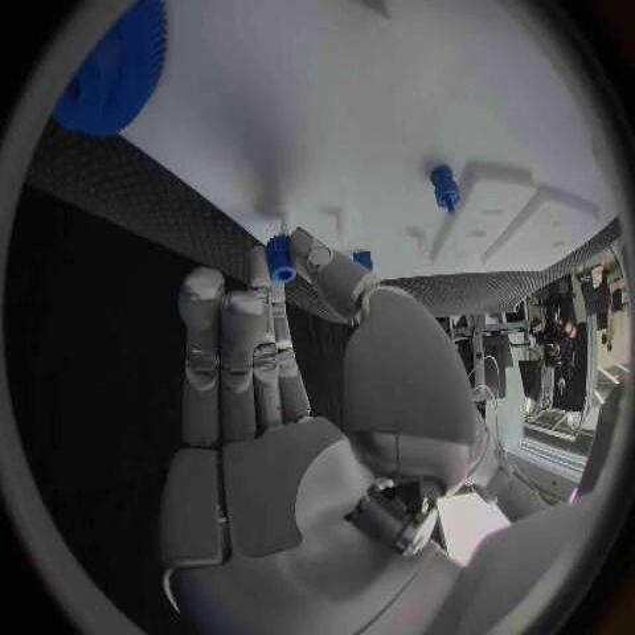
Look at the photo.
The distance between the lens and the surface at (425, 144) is 0.061m.
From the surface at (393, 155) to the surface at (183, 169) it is 0.116m.
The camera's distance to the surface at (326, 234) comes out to 0.146m.
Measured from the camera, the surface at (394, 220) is 0.120m away.
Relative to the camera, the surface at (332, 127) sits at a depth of 0.063m.
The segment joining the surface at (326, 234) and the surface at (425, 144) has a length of 0.096m.
